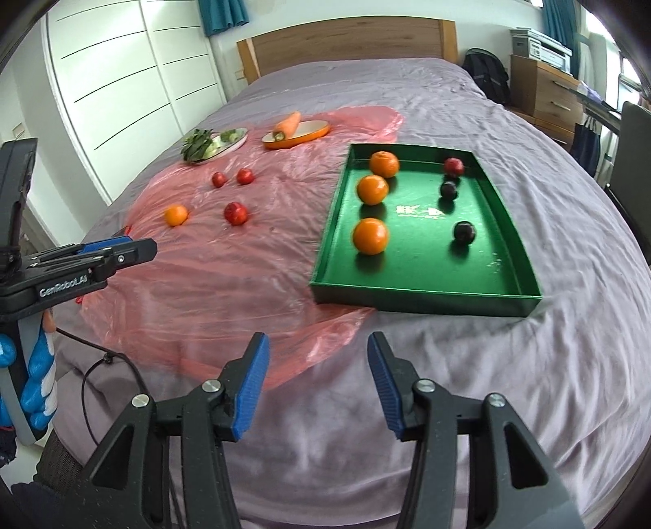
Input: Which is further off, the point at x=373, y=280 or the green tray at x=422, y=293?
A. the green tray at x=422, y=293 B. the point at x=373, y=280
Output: B
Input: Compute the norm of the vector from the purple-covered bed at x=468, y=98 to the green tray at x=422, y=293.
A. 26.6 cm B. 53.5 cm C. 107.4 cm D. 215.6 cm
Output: C
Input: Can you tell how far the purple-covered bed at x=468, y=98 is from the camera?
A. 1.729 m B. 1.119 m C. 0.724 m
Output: C
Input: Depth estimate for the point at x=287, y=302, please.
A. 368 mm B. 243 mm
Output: B
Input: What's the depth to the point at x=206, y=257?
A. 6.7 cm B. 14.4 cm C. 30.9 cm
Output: C
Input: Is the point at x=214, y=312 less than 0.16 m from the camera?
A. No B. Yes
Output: A
